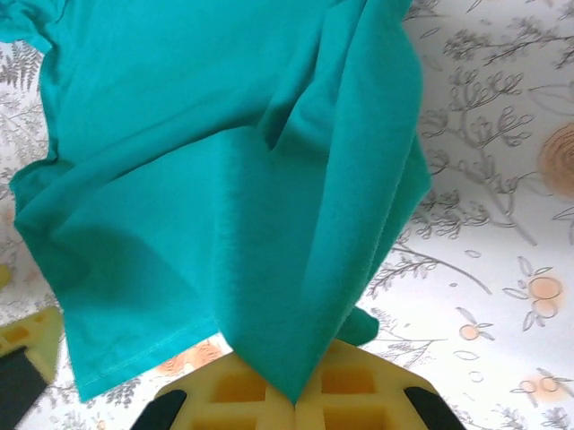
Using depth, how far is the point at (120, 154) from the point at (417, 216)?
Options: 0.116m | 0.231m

0.231m

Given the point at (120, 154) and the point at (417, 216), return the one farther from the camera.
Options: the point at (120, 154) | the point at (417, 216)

the point at (120, 154)

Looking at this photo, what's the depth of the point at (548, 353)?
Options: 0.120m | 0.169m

0.169m

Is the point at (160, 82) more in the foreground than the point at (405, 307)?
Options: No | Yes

No

